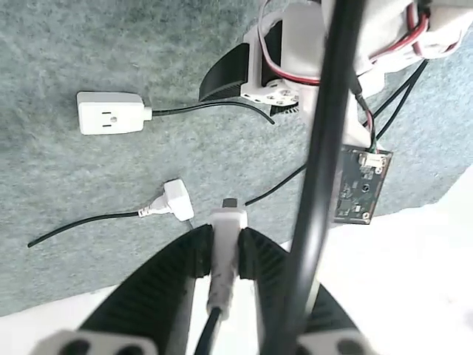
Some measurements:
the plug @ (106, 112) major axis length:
6 cm
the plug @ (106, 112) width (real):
3 cm
